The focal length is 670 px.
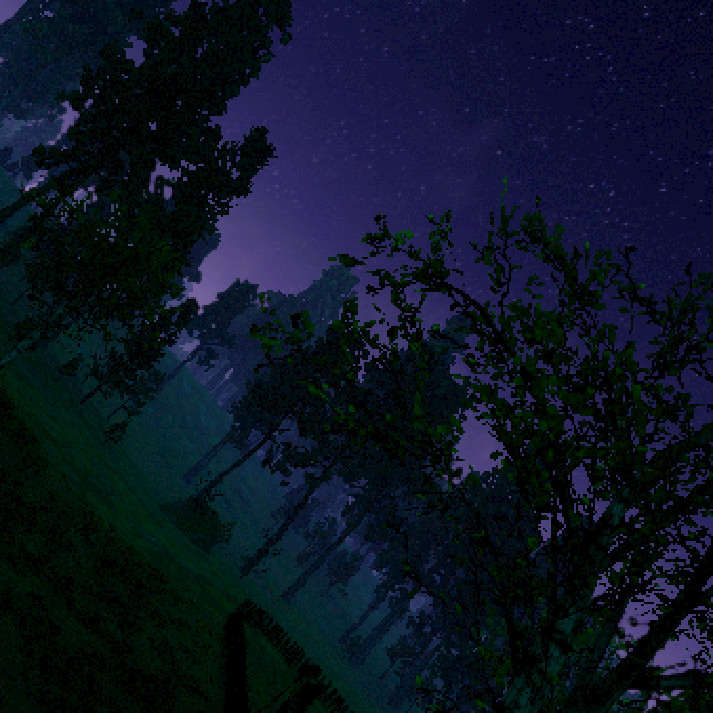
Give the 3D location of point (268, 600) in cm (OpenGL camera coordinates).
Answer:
(-1065, -2765, -7933)

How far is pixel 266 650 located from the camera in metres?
40.9

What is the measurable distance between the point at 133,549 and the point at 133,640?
15.6m

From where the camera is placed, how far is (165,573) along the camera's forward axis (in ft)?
124

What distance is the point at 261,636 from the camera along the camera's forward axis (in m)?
42.0

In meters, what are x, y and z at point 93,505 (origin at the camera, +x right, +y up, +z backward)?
(-15.45, -8.65, -38.45)

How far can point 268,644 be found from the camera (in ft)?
138

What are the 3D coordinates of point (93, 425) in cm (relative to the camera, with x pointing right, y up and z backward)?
(-2757, -719, -6795)

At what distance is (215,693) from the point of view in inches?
1096

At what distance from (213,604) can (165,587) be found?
17.9 feet

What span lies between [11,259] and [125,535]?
4441 cm

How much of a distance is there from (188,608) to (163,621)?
728cm

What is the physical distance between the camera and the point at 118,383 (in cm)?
7012

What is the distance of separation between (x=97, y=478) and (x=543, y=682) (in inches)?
1546

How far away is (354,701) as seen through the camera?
70.2m

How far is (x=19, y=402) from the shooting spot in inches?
1496

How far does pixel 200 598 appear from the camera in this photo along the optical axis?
3875 centimetres

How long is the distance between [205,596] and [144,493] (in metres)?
30.4
